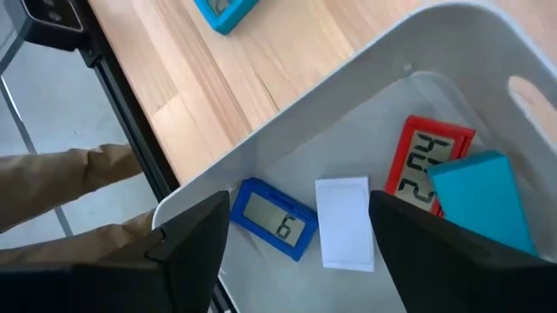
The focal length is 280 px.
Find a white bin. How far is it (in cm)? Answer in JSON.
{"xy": [433, 70], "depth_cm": 17.2}
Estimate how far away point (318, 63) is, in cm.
20.2
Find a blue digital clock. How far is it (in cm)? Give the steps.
Pixel: (267, 212)
Edge pixels: (238, 196), (310, 239)
Apparent size = √((310 - 238)² + (239 - 196)²) = 84 px
Real size ≈ 6.2 cm
Depth = focal length × real size / apparent size = 280 × 6.2 / 84 = 20.7 cm
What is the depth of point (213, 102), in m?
0.24
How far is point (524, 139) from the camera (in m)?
0.14
